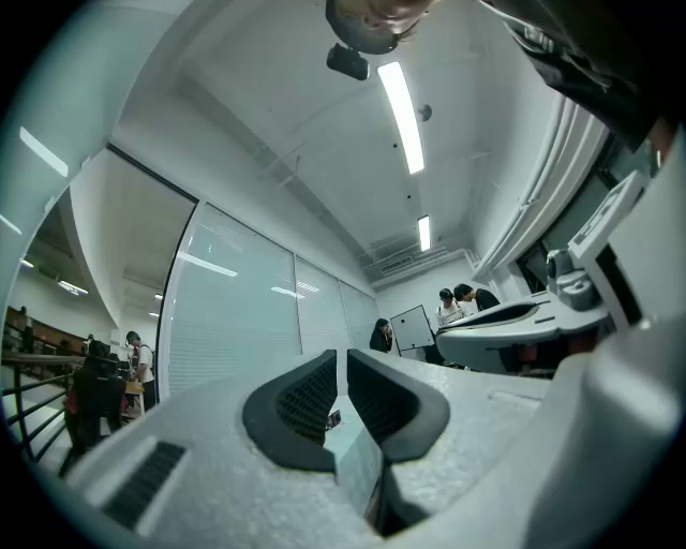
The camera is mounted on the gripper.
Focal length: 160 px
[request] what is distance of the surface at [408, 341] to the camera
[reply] I'd say 322.9 centimeters.
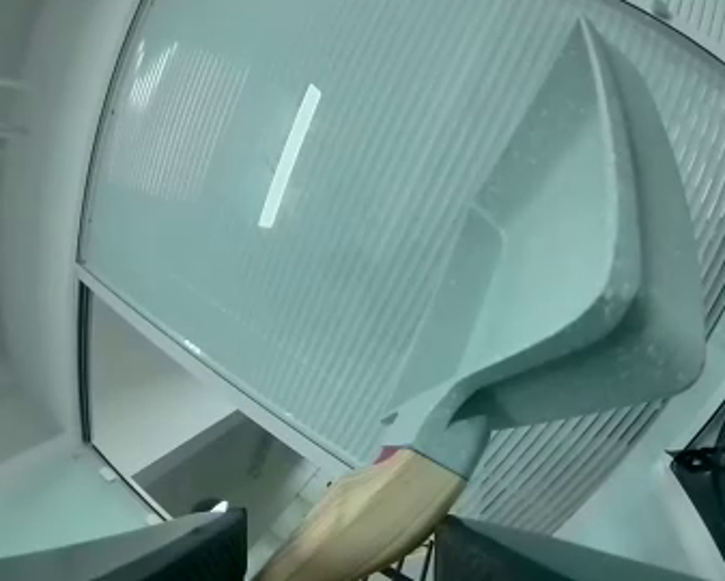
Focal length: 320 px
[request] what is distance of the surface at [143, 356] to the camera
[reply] I'd say 159.7 centimeters.
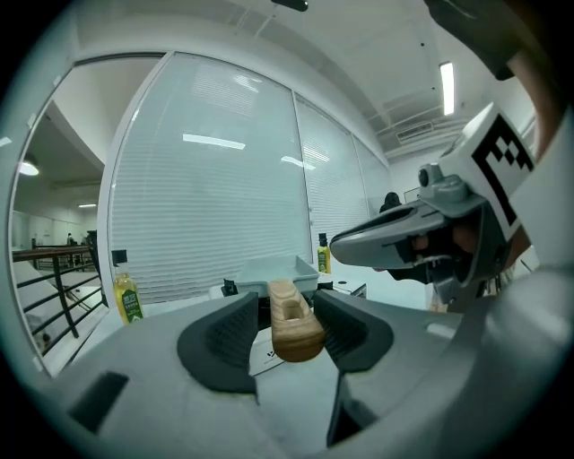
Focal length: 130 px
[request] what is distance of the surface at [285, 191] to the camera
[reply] I'd say 80.9 centimeters.
